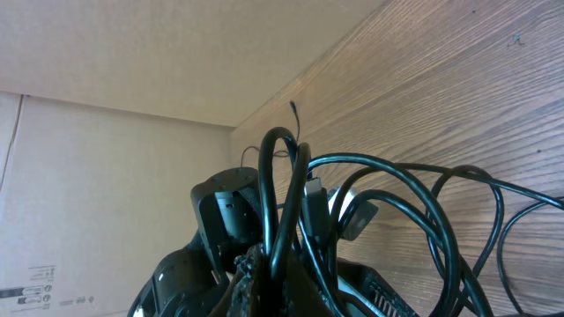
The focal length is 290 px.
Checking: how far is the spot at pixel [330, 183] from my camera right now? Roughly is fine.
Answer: Roughly 60 cm
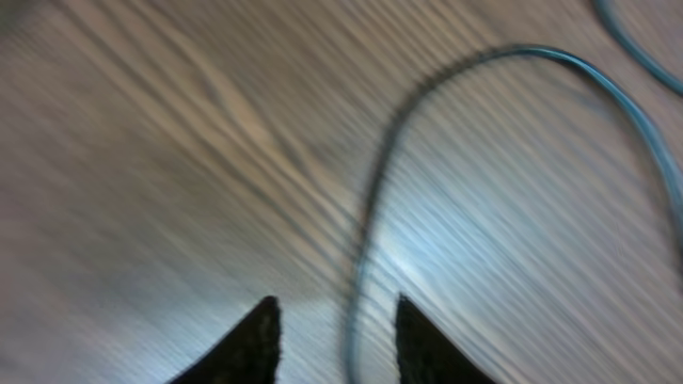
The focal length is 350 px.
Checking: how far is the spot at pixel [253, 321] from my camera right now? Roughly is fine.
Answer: Roughly 8 cm
